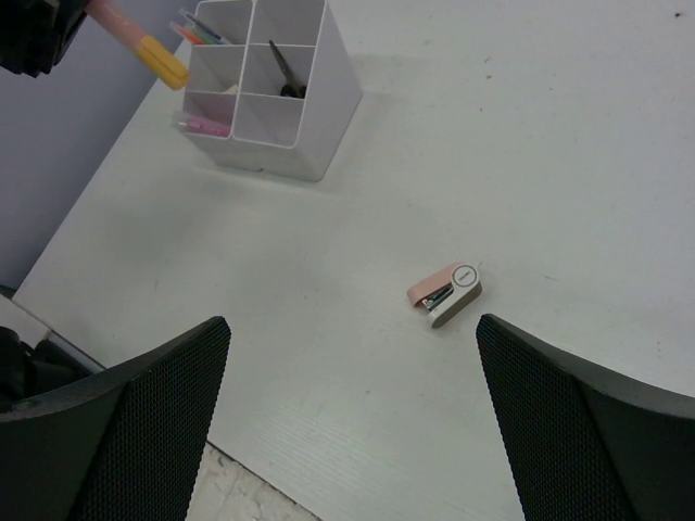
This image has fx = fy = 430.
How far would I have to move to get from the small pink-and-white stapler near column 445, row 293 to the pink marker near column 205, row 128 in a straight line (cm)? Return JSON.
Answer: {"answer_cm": 35.4}
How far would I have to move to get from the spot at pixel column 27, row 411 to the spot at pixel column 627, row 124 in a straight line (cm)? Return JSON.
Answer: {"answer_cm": 49.0}
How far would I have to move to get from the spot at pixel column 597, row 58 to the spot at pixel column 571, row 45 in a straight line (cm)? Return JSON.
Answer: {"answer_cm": 3.5}
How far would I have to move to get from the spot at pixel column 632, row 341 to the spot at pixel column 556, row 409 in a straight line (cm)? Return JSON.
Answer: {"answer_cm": 30.2}
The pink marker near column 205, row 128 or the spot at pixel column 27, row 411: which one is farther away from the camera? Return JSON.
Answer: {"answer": "pink marker near column 205, row 128"}
